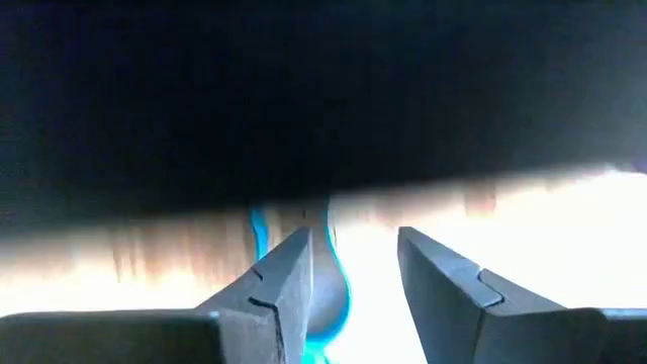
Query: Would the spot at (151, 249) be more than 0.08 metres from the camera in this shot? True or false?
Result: true
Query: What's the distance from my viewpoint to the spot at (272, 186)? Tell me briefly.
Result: Looks like 0.143 metres.
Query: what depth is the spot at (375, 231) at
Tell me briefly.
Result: The spot at (375, 231) sits about 0.153 metres away.
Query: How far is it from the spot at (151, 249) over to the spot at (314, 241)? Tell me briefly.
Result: It's about 0.071 metres.
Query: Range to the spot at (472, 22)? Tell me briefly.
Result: Maybe 0.142 metres.
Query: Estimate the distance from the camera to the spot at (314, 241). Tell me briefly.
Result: It's roughly 0.149 metres from the lens.
